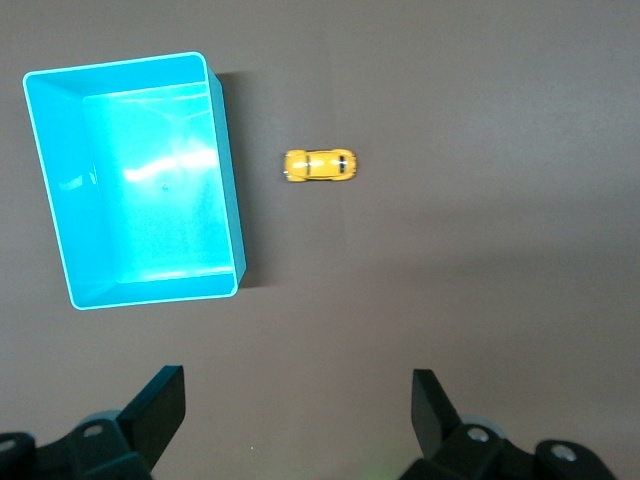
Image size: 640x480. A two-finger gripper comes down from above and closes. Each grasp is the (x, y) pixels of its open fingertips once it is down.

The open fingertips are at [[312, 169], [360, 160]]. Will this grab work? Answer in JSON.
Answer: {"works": false, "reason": "finger_hits_object"}

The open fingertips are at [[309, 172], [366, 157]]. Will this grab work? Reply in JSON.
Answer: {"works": false, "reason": "finger_hits_object"}

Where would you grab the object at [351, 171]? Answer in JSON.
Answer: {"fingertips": [[319, 145], [320, 185]]}

